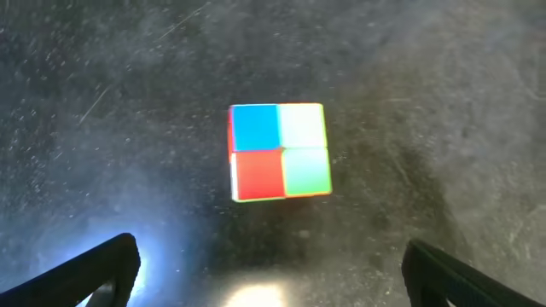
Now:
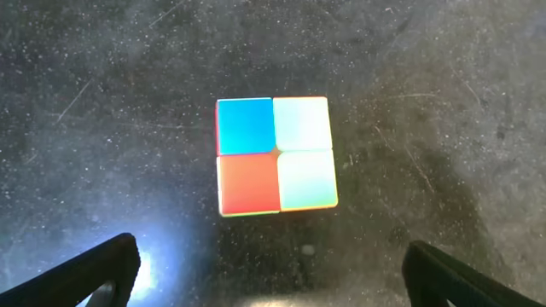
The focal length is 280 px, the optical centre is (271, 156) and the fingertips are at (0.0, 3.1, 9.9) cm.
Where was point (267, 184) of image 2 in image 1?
[274, 175]
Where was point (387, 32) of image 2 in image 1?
[370, 46]
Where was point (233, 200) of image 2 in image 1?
[246, 188]
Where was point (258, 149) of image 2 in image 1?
[266, 147]
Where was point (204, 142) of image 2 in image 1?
[212, 141]
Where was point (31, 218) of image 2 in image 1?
[60, 209]
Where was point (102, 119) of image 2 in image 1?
[121, 121]
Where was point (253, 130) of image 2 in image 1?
[262, 131]
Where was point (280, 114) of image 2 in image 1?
[284, 118]
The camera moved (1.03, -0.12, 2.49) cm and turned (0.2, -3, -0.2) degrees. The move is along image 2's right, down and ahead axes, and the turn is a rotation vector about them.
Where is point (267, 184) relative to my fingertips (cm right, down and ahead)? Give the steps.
Match in image 1: (274, 175)
Lens distortion: small
With the camera's turn undone = (274, 175) rotated by (-0.2, 3, 0.2) degrees = (289, 176)
Disparity in x = 289 − 267 = 22 px
Pixels from centre = 289 − 271 = 18 px
Depth = (focal length × move right − pixels from centre × move ahead) ÷ disparity = (280 × 1.03 − 18 × 2.49) ÷ 22 = (288.4 − 44.82) ÷ 22 = 243.58 ÷ 22 = 11.1 cm
Right of the camera = (x − centre x) × depth ÷ focal length = (267 − 271) × 11.1 ÷ 280 = -0.2 cm
Down from the camera = (y − centre y) × depth ÷ focal length = (184 − 156) × 11.1 ÷ 280 = 1.1 cm
Offset = (right, down, depth) − fingertips = (-0.2, 1.1, 11.1) − (0.0, 3.1, 9.9) = (-0.2, -2.0, 1.2) cm
Between the fingers? no
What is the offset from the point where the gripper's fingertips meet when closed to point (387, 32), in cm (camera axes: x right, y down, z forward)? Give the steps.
Match in image 1: (370, 46)
Lens distortion: small
With the camera's turn undone = (370, 46) rotated by (-0.2, 3, 0.2) degrees = (387, 45)
Disparity in y = 45 − 32 = 13 px
Pixels from centre = 45 − 156 = -111 px
Depth = (focal length × move down − pixels from centre × move ahead) ÷ disparity = (280 × (-0.12) − (-111) × 2.49) ÷ 13 = (-33.6 − (-276.39)) ÷ 13 = 242.79 ÷ 13 = 18.7 cm
Right of the camera = (x − centre x) × depth ÷ focal length = (387 − 271) × 18.7 ÷ 280 = 7.7 cm
Down from the camera = (y − centre y) × depth ÷ focal length = (32 − 156) × 18.7 ÷ 280 = -8.3 cm
Offset = (right, down, depth) − fingertips = (7.7, -8.3, 18.7) − (0.0, 3.1, 9.9) = (7.7, -11.4, 8.8) cm
Between the fingers? no
